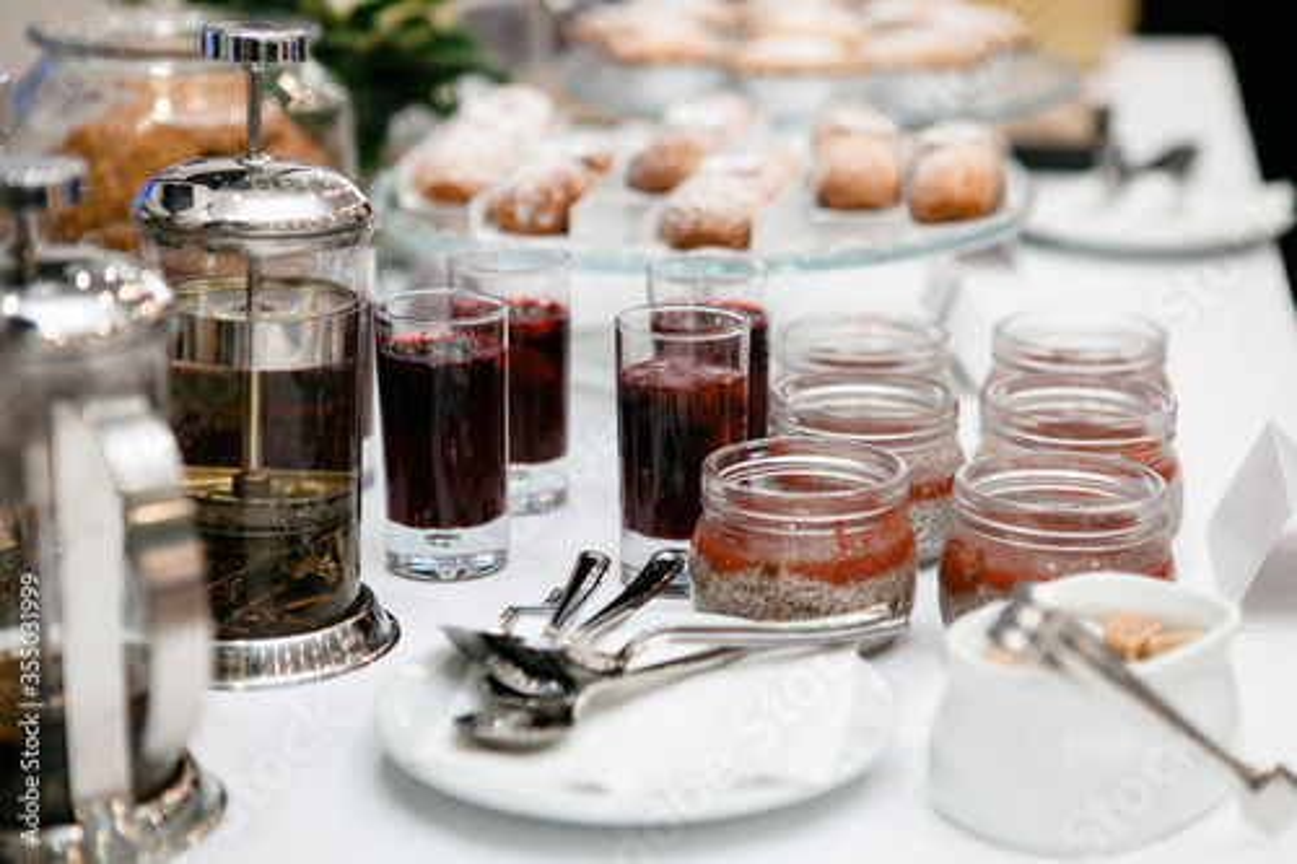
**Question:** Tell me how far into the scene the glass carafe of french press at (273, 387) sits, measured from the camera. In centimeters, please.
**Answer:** 84.2 cm.

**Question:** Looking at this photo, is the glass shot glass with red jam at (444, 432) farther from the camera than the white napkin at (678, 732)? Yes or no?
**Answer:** Yes.

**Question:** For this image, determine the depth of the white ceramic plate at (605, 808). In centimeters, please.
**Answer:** 75.2 cm.

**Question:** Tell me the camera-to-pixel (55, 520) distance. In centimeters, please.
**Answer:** 72.8 cm.

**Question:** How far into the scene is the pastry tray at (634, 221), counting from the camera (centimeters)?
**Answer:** 124.2 cm.

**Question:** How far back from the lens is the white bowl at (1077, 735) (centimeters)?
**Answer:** 74.8 cm.

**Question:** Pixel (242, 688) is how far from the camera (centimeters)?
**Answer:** 85.2 cm.

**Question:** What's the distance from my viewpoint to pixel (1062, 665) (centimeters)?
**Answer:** 73.8 cm.

